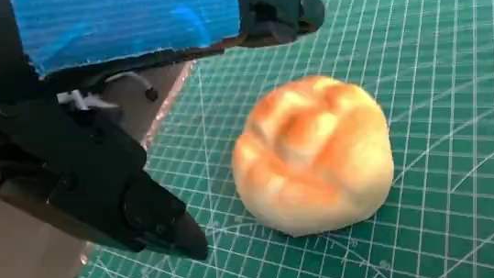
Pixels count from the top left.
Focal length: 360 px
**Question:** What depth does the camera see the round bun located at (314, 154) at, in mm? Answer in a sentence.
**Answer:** The round bun located at (314, 154) has a depth from the camera of 149 millimetres.

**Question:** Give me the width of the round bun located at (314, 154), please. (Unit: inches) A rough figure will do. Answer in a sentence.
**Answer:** Measured across, the round bun located at (314, 154) comes to 3 inches.

